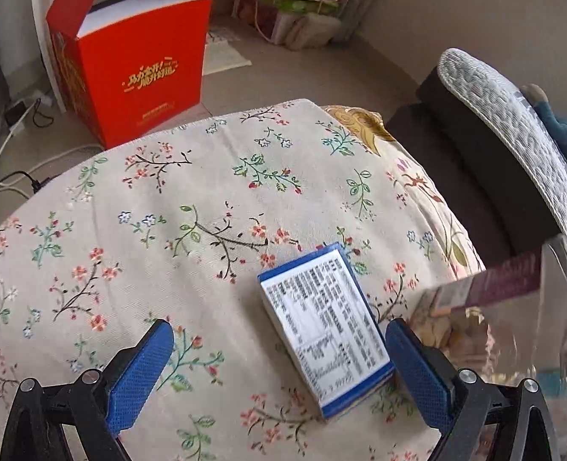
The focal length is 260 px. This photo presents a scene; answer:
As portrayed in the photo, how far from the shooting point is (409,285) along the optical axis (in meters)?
0.188

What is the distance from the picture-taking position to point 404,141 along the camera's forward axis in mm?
377

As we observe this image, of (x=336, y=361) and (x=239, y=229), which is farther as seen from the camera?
(x=239, y=229)

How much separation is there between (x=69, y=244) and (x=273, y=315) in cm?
14.9

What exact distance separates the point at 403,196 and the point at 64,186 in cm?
28.5

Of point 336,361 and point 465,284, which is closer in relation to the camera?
point 336,361

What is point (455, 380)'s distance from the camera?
0.195ft

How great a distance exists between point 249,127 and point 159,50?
0.311 metres

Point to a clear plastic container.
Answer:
(557,334)

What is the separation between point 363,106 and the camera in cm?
72.5

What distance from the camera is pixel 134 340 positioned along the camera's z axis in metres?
0.129

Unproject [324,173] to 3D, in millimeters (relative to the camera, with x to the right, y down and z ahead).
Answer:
(34, -47, 211)

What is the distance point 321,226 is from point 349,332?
81mm

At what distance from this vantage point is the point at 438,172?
351mm

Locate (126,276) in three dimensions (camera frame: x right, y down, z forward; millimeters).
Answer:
(-100, 27, 144)

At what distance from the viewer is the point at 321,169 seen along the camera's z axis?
0.212m

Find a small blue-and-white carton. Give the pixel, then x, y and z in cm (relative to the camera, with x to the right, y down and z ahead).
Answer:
(325,329), at (2.4, 5.5, 13.8)

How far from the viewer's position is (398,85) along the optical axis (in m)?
0.849

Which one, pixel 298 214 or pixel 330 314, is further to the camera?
pixel 298 214
